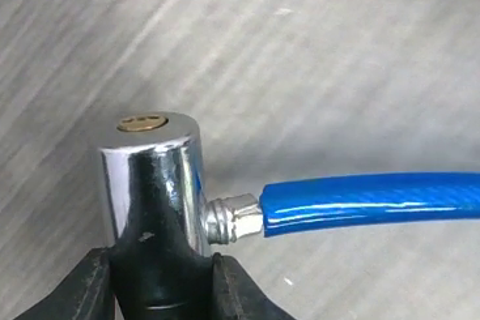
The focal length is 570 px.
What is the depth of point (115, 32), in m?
0.14
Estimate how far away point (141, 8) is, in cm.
14.0
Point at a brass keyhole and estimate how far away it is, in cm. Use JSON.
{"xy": [141, 119], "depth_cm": 13.0}
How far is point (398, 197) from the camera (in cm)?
13.9
